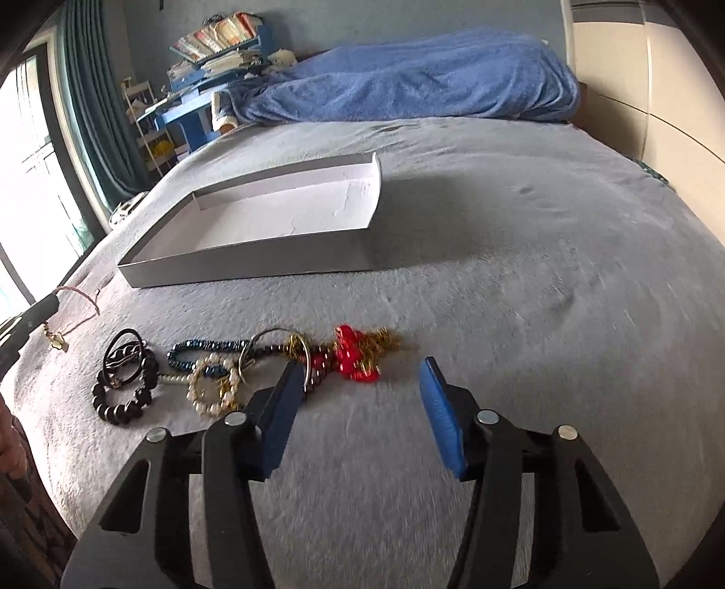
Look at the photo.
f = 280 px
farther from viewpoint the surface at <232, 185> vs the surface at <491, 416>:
the surface at <232, 185>
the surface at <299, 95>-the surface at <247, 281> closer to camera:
the surface at <247, 281>
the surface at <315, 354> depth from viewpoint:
6.2 in
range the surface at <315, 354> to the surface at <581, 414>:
6.2 in
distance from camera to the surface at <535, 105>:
23.0 in
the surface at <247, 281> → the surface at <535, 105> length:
37.2 in
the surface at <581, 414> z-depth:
4.0 in
